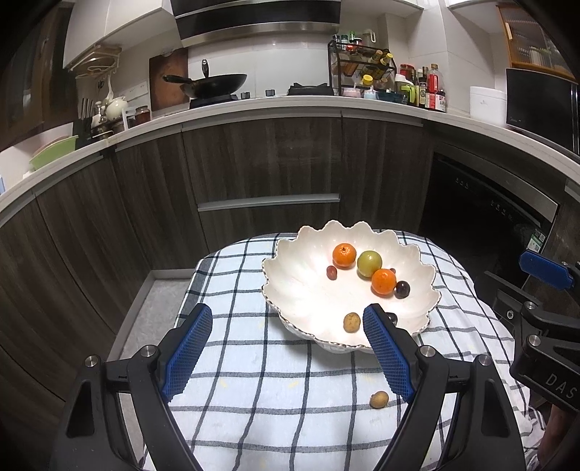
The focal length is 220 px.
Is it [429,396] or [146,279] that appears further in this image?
[146,279]

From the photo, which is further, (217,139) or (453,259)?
(217,139)

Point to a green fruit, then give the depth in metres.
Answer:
[369,263], 0.375 metres

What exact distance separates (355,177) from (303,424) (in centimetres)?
83.0

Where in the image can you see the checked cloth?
(254, 399)

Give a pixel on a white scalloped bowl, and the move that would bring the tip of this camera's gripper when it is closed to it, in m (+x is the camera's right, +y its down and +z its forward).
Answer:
(290, 286), offset (0.005, 0.033, 0.245)

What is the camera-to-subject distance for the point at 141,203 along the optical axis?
836 millimetres

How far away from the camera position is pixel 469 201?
55.2cm

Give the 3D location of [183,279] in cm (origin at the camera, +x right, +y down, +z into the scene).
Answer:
(-56.3, 18.0, 111.2)

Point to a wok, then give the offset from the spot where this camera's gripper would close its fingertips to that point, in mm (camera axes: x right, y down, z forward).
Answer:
[214, 85], offset (-317, -732, 609)

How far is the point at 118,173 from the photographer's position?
739 mm

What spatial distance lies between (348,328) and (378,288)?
3.66 inches

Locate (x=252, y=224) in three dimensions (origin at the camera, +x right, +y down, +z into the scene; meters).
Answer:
(-0.150, -0.095, 0.933)

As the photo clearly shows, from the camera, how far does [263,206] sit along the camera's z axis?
0.886m

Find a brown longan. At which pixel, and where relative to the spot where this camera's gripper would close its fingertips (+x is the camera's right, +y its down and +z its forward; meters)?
(351, 322), offset (0.093, 0.074, 0.168)

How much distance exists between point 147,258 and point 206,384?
1005 millimetres

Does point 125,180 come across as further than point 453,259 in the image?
Yes

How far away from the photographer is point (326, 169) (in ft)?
2.644

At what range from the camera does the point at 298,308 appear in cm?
34.4

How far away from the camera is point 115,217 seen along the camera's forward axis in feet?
2.489

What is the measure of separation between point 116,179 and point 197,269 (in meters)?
0.742

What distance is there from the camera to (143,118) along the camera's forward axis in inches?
38.30
